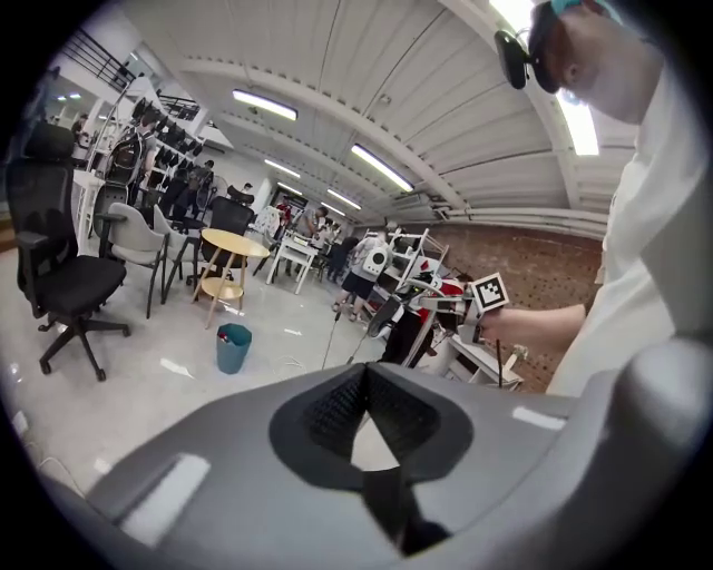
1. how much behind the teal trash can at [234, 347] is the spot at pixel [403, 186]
The spot at pixel [403, 186] is 5.8 ft farther back.
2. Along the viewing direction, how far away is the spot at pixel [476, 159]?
Approximately 5.4 ft.
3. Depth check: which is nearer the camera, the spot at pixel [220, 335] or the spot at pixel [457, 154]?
The closer one is the spot at pixel [220, 335].
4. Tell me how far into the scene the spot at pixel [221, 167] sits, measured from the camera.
12.5 ft, roughly.
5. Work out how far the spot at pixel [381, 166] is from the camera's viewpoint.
Maybe 7.6 ft.
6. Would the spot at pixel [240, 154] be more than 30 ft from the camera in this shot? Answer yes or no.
no
